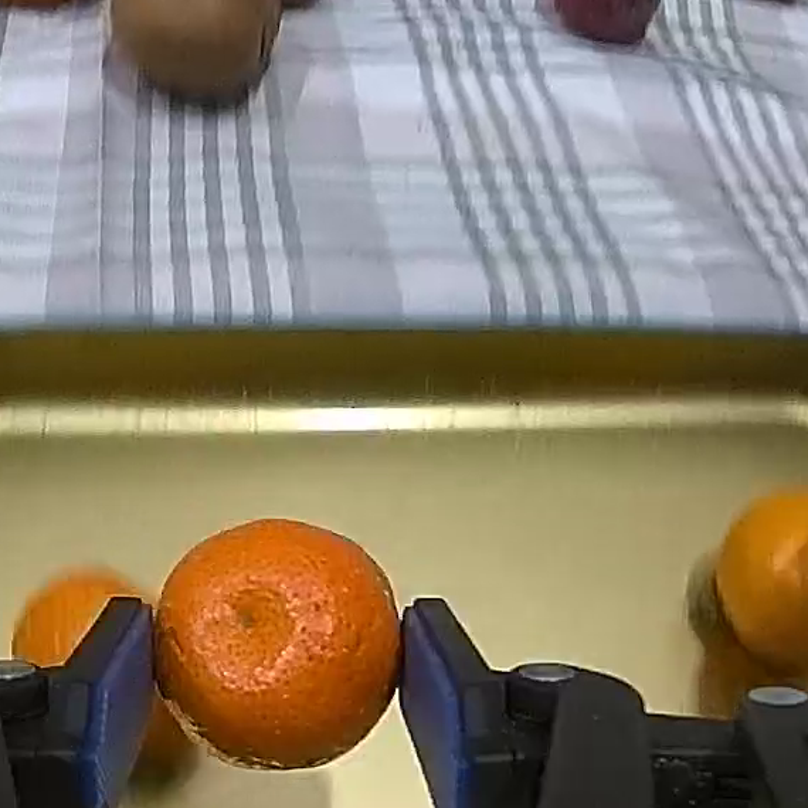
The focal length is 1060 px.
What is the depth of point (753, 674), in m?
0.254
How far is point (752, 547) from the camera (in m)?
0.242
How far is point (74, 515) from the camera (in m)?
0.271
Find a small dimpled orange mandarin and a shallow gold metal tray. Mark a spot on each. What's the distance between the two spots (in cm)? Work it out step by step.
Small dimpled orange mandarin: pixel (279, 659), depth ≈ 14.0 cm
Shallow gold metal tray: pixel (348, 376), depth ≈ 28.9 cm
Offset in the image plane ≈ 4.3 cm
Depth offset = 28.9 − 14.0 = 14.9 cm
Total distance = √(offset in the image plane² + depth offset²) = √(4.3² + 14.9²) = 15.5 cm
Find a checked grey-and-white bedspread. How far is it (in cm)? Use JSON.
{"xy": [418, 192], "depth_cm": 32.8}
